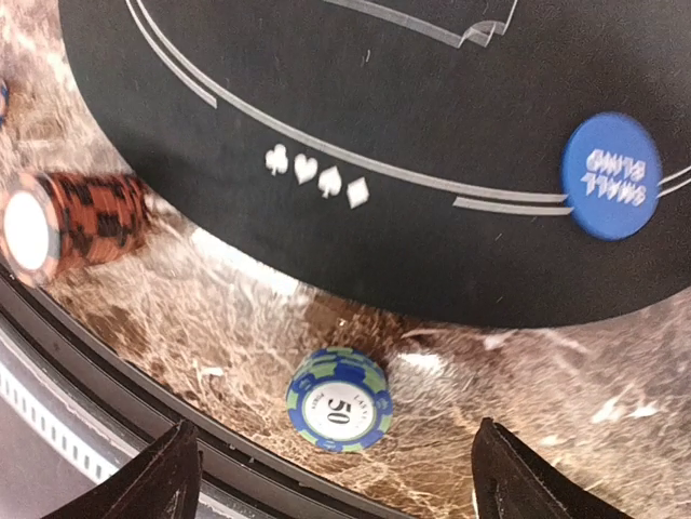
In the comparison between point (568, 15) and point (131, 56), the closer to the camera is point (568, 15).
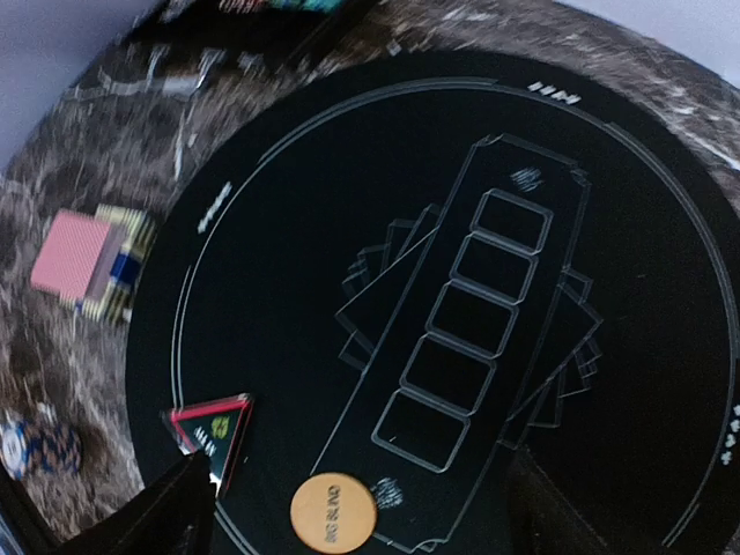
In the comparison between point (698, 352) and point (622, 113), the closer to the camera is point (698, 352).
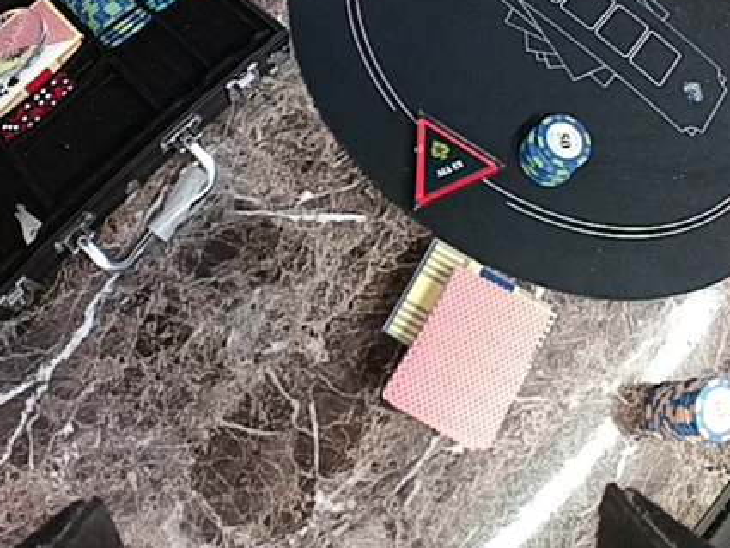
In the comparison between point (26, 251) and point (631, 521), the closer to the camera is point (631, 521).
